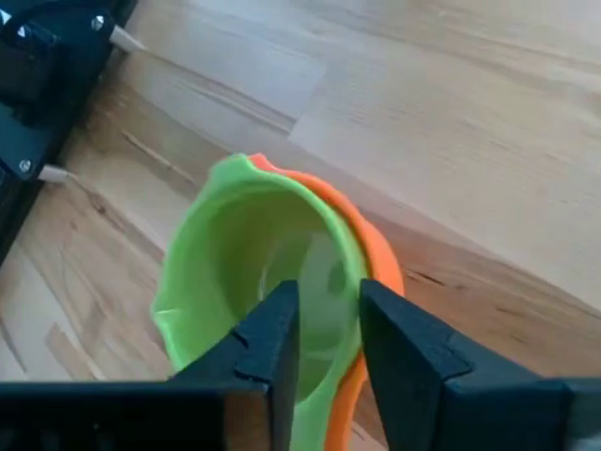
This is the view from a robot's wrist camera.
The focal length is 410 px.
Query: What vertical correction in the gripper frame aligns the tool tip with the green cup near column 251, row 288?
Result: It's 2.7 cm down.
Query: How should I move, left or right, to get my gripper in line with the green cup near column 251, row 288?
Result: Pretty sure it's left.
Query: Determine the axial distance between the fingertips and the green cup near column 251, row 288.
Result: Looks like 5.2 cm.
